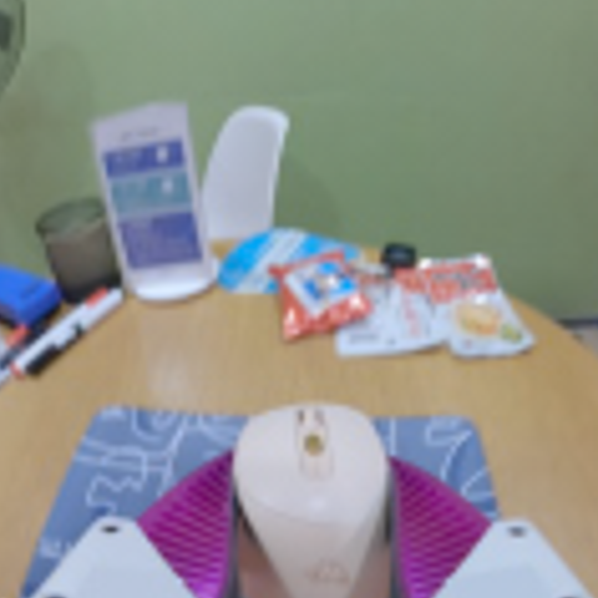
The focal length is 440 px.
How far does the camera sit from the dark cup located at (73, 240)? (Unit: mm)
Its depth is about 440 millimeters.
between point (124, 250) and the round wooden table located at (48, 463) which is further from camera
I'd go with point (124, 250).
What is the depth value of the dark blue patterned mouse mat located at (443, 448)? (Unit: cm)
I'd estimate 29 centimeters.
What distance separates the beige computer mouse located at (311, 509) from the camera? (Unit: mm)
Somewhere near 120 millimeters.
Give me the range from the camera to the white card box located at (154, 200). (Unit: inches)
Close to 17 inches.
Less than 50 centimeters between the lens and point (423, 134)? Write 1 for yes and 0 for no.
0
